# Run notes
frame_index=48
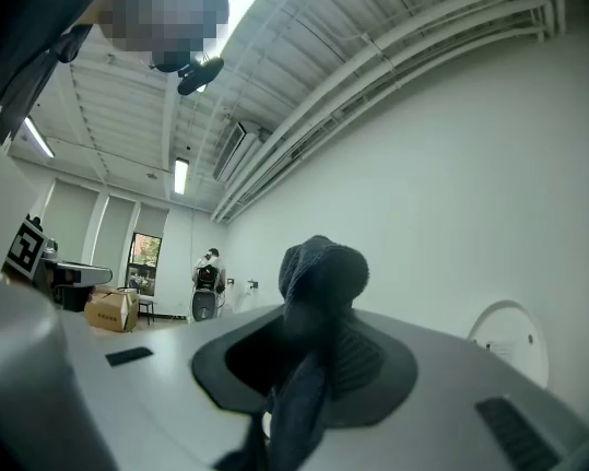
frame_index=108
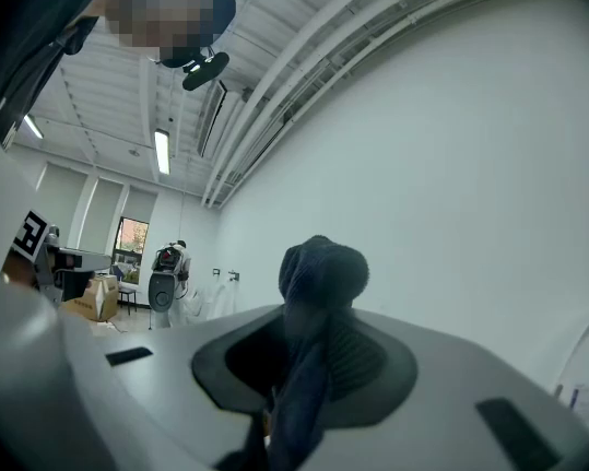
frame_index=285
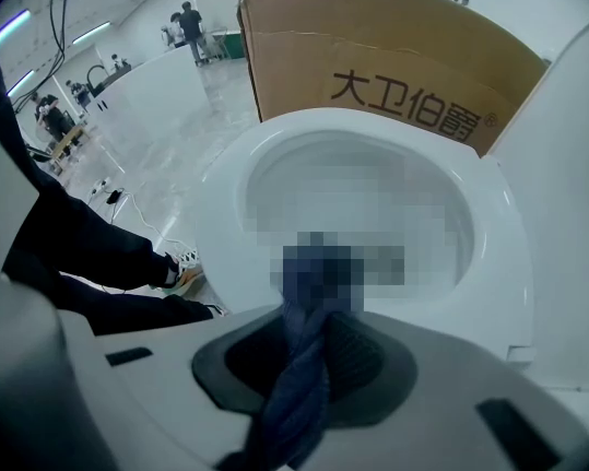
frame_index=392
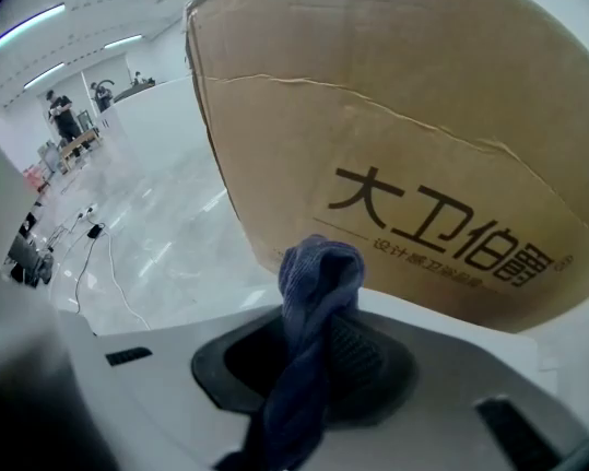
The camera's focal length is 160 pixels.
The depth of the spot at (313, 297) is 0.10 meters.
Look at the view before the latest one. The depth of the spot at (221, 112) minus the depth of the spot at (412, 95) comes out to 0.89 meters.
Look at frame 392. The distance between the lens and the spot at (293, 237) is 0.33 meters.
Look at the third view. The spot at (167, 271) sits 0.44 meters from the camera.
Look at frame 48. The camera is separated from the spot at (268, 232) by 2.25 meters.
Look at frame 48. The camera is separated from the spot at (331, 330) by 0.09 meters.
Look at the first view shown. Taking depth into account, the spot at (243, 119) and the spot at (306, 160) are 0.91 meters apart.
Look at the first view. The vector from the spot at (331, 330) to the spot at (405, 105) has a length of 1.58 meters.
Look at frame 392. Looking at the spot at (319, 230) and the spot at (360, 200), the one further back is the spot at (319, 230).
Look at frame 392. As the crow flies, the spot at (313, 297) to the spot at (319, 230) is 0.18 meters.
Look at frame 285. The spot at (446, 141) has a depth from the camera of 0.20 meters.
